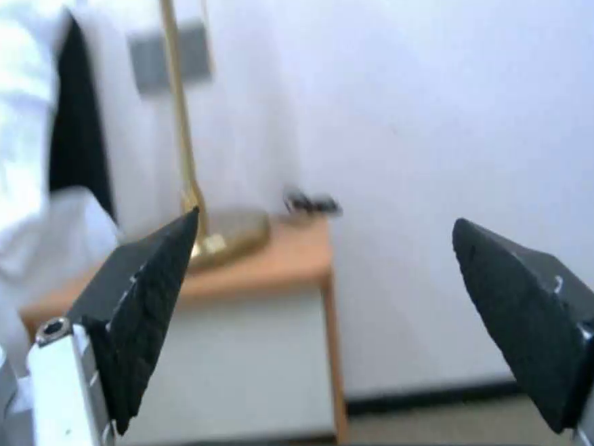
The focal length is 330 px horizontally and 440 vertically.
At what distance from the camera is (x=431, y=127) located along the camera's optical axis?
28.52 inches

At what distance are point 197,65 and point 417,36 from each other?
478mm

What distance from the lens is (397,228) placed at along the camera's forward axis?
29.93 inches

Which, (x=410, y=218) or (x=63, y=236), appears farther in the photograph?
(x=410, y=218)

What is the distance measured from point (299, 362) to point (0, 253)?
430 mm

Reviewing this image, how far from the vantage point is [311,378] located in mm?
393

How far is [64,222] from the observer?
0.618m

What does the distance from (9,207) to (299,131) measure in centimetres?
51.8

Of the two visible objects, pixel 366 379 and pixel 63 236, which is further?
pixel 366 379

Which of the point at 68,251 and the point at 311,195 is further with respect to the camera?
the point at 311,195

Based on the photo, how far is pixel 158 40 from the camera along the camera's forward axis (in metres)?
0.724

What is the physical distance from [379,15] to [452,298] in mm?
507

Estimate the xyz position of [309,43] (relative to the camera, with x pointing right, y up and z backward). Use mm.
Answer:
(26, 289, -716)

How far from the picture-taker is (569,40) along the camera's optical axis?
2.233ft

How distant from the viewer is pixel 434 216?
0.752m

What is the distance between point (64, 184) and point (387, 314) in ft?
2.438

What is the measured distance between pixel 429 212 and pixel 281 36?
44.0cm

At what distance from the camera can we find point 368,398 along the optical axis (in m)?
0.827

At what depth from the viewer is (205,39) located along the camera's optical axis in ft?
2.385

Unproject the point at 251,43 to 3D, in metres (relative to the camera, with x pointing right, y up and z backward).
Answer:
(-0.099, 0.292, -0.724)

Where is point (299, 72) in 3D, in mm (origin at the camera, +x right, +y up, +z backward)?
(4, 245, -726)
